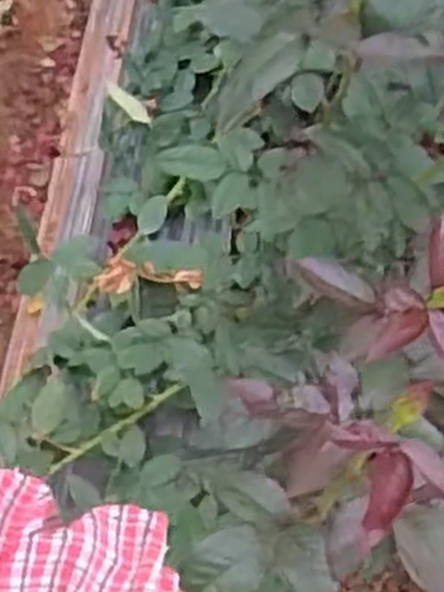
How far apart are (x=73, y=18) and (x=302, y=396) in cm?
125.1

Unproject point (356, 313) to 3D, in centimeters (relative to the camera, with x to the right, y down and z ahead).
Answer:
(6.8, 0.9, 48.0)

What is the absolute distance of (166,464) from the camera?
3.031 feet

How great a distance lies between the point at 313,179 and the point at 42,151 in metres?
0.981

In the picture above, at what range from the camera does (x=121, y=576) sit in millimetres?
357

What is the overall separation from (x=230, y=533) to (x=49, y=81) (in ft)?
3.826

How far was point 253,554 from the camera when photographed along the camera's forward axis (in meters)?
0.460

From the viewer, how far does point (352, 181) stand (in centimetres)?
52.5

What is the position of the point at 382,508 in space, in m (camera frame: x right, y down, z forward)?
(0.061, 0.081, 0.360)

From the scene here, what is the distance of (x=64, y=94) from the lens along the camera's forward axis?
1483mm

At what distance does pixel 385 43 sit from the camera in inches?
17.62

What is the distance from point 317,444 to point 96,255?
76.4cm

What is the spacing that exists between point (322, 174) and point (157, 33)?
72.5 centimetres

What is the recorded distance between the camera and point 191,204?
1065 mm

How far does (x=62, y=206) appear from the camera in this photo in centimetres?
139.0

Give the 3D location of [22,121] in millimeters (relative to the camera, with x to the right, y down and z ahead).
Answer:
(-310, -270, 1452)

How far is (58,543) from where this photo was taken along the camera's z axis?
347 millimetres
